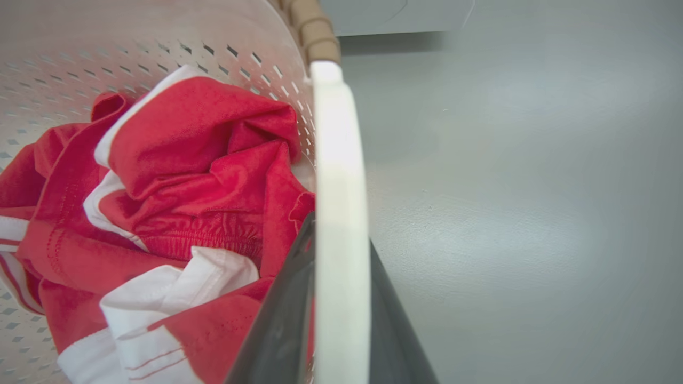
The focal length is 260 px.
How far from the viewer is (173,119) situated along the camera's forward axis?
0.416 feet

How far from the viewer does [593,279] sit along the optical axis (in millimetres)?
181

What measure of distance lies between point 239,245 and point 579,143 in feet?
0.824

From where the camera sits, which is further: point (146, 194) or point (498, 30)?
point (498, 30)

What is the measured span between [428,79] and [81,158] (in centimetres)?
24.2

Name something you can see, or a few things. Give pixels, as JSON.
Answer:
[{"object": "pale bar", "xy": [339, 188]}]

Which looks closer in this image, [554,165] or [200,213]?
[200,213]

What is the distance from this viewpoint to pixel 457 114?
0.680 feet

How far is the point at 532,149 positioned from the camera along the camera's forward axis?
7.76 inches

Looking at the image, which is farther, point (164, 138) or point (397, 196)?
point (397, 196)

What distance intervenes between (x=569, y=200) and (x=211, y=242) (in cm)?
24.3

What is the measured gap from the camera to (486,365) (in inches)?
7.26

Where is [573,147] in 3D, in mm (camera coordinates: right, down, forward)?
(175, -49, 194)

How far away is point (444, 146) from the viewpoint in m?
0.205

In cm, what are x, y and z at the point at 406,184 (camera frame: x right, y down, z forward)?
(5.1, -2.2, 20.5)

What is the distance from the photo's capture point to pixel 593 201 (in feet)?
0.614

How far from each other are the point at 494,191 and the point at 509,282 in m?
0.067

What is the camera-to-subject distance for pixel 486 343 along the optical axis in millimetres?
186
